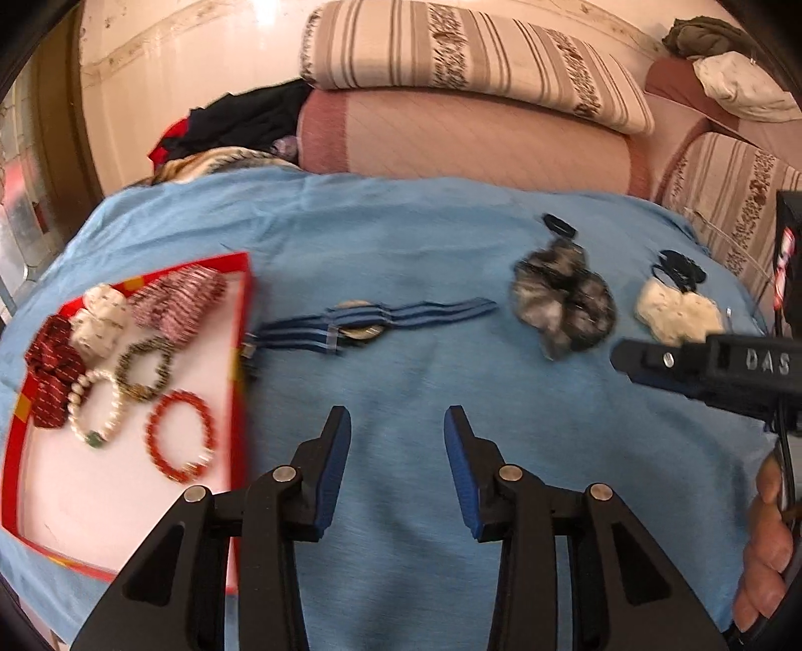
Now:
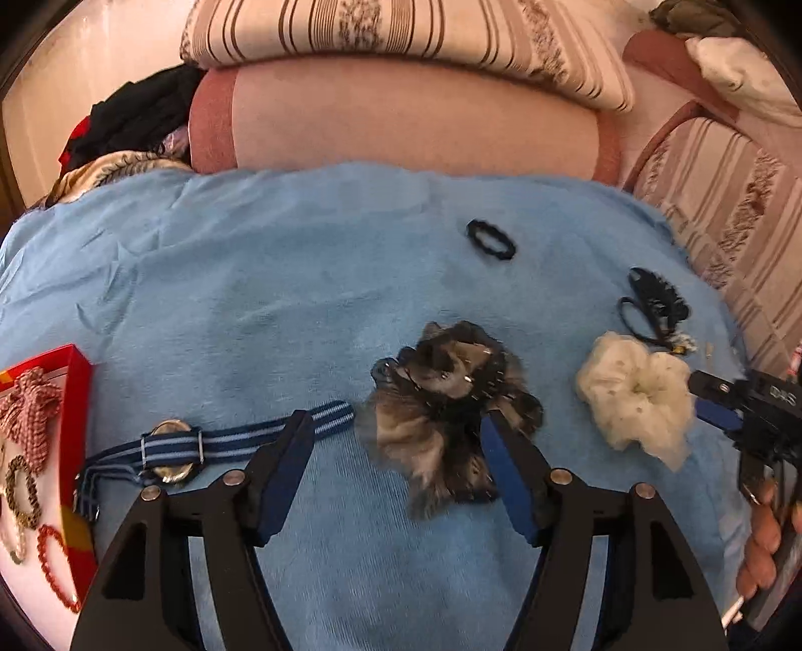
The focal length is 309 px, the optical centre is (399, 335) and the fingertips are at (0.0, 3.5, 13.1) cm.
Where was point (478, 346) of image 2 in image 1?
[574, 251]
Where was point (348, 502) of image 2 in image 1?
[500, 352]
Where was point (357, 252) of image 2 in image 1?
[472, 225]
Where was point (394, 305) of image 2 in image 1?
[506, 253]
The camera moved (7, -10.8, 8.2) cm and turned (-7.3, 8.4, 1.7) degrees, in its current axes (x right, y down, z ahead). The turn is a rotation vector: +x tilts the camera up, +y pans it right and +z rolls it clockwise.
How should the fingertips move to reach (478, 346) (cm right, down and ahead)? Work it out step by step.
In image 1: (574, 251)
Lens distortion: too large to triangulate
Depth by eye: about 14.3 cm
Right of the camera: about 3.8 cm
Down from the camera: about 0.6 cm
From the fingertips = (right, down, depth) - fingertips = (3.8, 0.6, 14.3) - (0.0, 3.5, 13.1) = (3.8, -2.9, 1.2) cm
Is that point where the fingertips would close? no
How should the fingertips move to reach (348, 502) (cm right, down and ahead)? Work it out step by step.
In image 1: (500, 352)
Lens distortion: too large to triangulate
Depth by eye: about 14.9 cm
Right of the camera: about -2.8 cm
Down from the camera: about 9.1 cm
From the fingertips = (right, down, depth) - fingertips = (-2.8, 9.1, 14.9) - (0.0, 3.5, 13.1) = (-2.8, 5.6, 1.8) cm
Is that point where the fingertips would close? no
